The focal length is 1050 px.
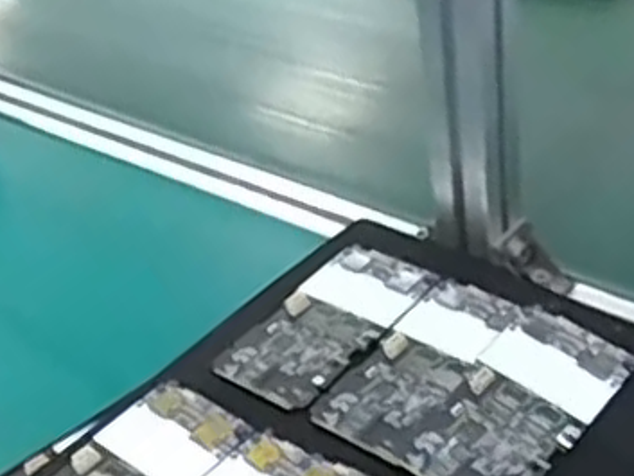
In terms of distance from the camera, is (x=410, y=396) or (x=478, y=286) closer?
(x=410, y=396)

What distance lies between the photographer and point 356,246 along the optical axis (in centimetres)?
65.7

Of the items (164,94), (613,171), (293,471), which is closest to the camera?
(293,471)

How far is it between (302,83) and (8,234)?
309mm

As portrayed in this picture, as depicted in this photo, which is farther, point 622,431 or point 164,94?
point 164,94

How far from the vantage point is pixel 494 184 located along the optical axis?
617 mm

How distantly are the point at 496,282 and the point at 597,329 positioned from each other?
0.235 feet

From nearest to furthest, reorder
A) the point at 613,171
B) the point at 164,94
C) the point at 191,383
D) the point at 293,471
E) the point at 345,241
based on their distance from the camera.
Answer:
the point at 293,471, the point at 191,383, the point at 345,241, the point at 613,171, the point at 164,94

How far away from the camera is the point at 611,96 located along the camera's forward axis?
892mm

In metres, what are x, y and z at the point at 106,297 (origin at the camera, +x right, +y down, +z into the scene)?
(-0.151, 0.043, 0.761)

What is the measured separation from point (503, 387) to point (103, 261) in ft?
1.15

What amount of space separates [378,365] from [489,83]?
16.7 centimetres

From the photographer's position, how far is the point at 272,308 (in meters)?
0.61

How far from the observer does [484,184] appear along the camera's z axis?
0.61 meters

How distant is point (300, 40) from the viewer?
3.563 feet

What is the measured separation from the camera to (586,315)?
0.58m

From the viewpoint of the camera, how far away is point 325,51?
1095 mm

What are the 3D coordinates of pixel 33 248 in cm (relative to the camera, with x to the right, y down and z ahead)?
(-21.2, 0.8, 79.1)

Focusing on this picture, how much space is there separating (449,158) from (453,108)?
34mm

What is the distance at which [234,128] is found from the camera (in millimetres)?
999

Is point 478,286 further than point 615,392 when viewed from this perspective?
Yes

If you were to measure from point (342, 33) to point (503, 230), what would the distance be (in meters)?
0.48

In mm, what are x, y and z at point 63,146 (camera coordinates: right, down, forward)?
(-211, -76, 883)
